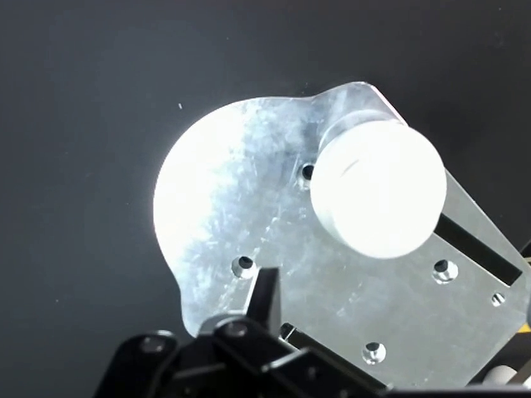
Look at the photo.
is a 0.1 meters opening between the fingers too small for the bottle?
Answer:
No.
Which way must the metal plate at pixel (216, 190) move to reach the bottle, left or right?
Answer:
Right.
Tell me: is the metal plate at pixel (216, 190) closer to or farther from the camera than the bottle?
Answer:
Farther.
